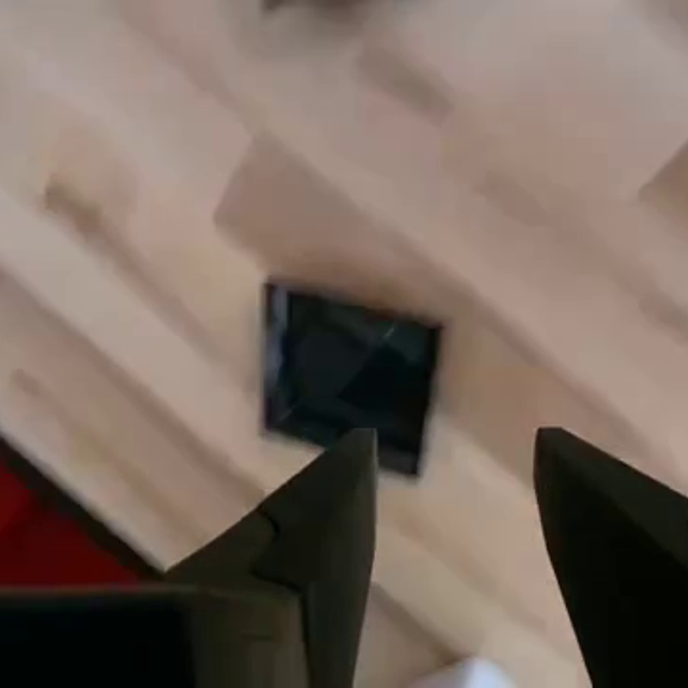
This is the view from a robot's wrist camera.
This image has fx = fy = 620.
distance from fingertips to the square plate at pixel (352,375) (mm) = 120
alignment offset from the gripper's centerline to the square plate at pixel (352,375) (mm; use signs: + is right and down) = -30, 34
